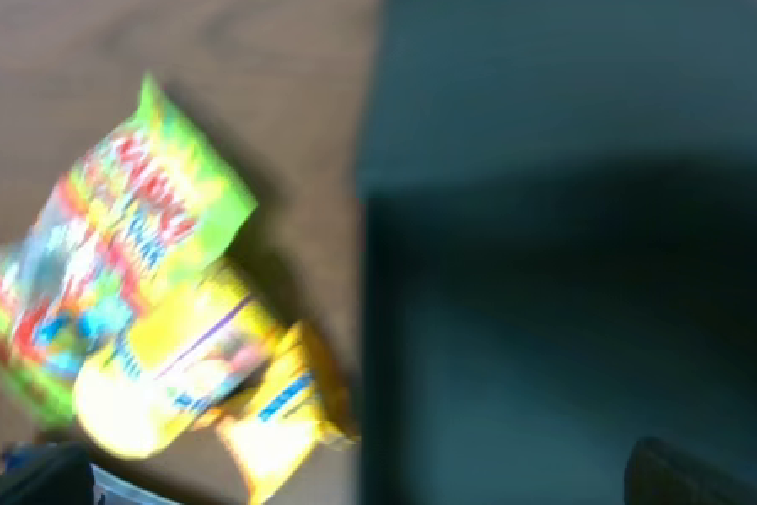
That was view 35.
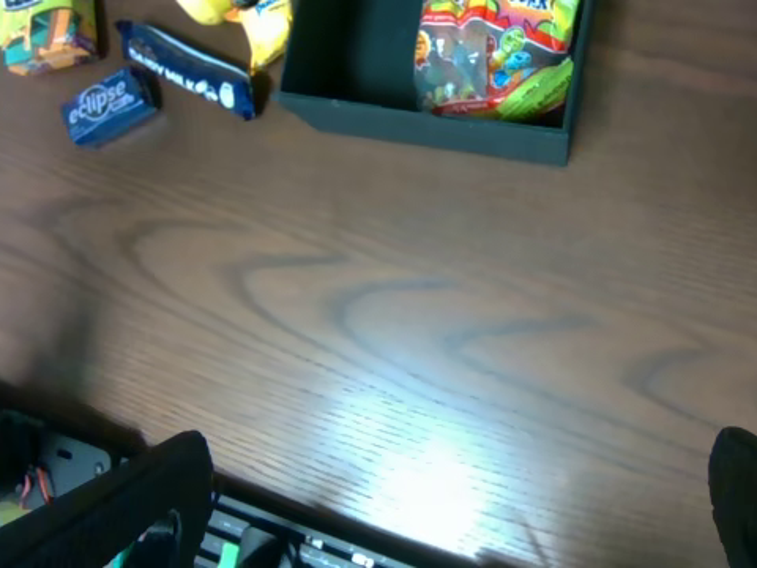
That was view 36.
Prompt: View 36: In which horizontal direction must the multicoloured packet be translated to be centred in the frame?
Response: Left

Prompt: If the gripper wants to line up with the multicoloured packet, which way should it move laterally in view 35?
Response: Left

